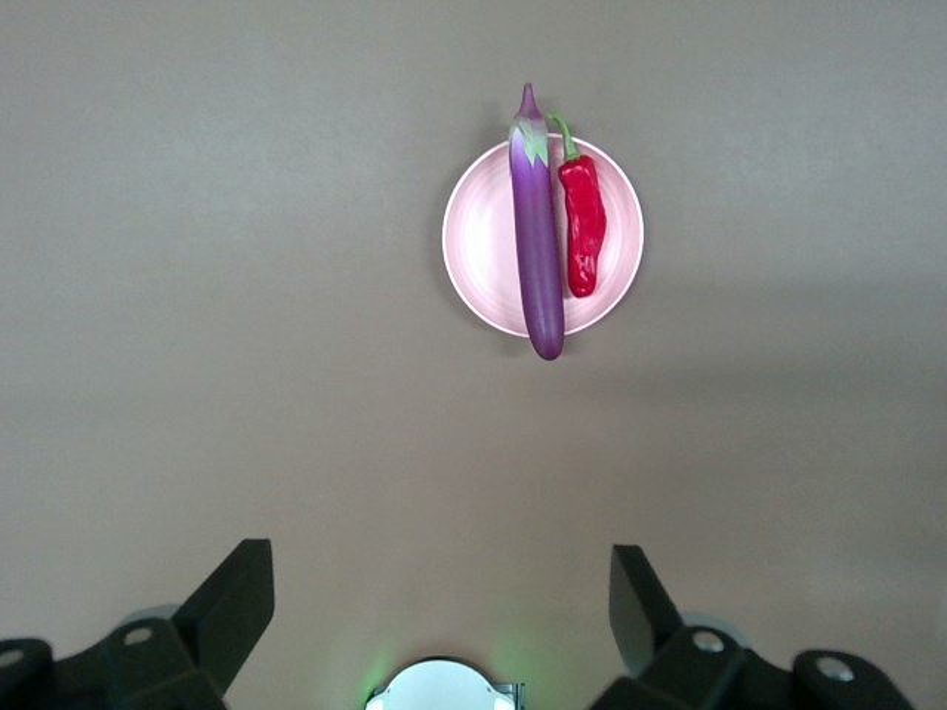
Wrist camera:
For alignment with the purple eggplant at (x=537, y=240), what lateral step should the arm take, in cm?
right: 6.5 centimeters

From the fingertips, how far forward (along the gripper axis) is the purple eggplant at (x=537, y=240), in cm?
38.3 centimeters

